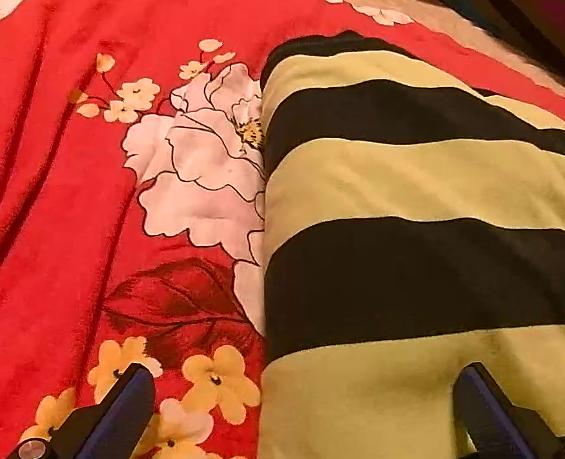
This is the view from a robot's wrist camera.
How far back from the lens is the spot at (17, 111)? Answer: Estimated at 18.3 centimeters.
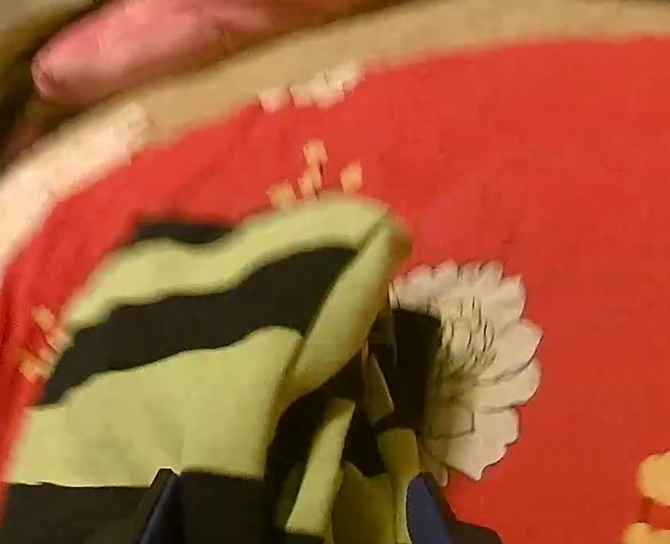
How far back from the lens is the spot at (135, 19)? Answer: Estimated at 72.0 centimeters.
